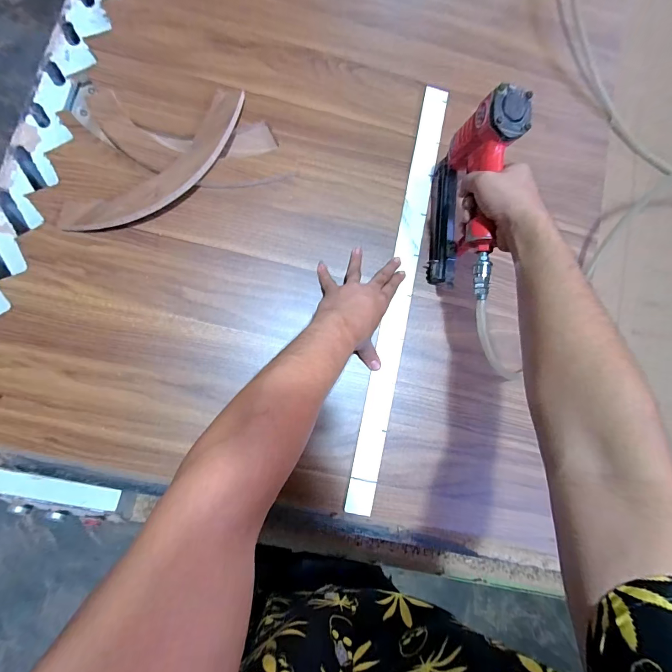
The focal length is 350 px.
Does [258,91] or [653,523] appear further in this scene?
[258,91]

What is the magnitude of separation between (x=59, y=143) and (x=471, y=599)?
73.10 inches

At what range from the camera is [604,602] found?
22.1cm

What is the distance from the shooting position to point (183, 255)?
0.55m

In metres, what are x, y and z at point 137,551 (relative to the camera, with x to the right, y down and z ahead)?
(-0.113, 0.123, 0.197)

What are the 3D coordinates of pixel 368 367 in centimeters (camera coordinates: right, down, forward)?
(5.1, 4.9, 54.3)

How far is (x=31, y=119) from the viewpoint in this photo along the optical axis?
0.57 m

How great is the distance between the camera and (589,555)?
0.795 ft

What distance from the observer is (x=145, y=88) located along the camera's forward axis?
1.857ft

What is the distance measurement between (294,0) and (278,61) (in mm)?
126

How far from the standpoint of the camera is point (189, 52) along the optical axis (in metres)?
0.58

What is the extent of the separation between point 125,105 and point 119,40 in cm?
13.3

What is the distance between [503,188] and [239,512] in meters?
0.42

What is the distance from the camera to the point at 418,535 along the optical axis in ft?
1.81

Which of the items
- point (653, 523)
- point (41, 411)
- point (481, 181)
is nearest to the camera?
point (653, 523)

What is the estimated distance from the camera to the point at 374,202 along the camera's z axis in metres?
0.59

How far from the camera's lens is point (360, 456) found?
0.53m

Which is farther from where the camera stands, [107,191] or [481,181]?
[107,191]

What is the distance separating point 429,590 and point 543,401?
1.44m

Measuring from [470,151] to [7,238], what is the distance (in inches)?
28.72

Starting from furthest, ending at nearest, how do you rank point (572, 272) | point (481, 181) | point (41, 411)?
point (41, 411) → point (481, 181) → point (572, 272)

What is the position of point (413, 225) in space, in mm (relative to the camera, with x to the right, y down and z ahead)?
(131, -186, 583)

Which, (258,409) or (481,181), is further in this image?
(481,181)
